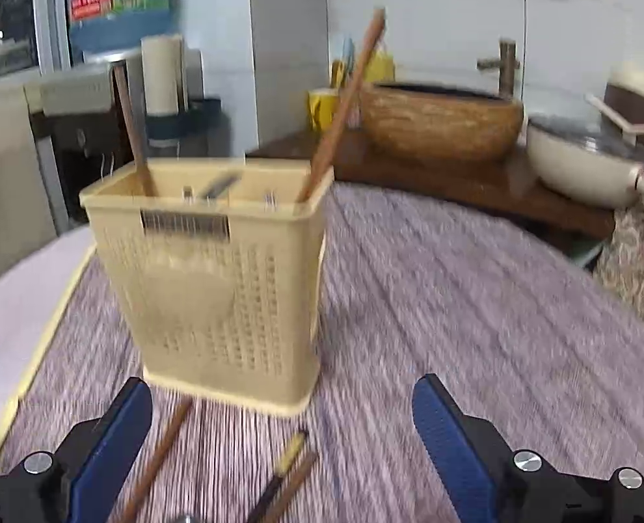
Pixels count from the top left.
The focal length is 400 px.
Tell me the depth offset from the cream plastic utensil caddy at 222,276 to the purple striped cloth at 443,361.
10.2 centimeters.
For this photo, is the brown chopstick at 144,494 or the pot at 592,159 closer to the camera?
The brown chopstick.
Need to know the nearer one: the woven basin at 440,120 or the surface at 356,123.
The woven basin at 440,120.
So how far away from us is the surface at 144,255 in this picture?
21.3 centimeters.
Camera distance of the surface at 82,114?
72.8 centimeters.
How far away does the surface at 482,110 sit from the point where this was shot?
67.3 centimeters.
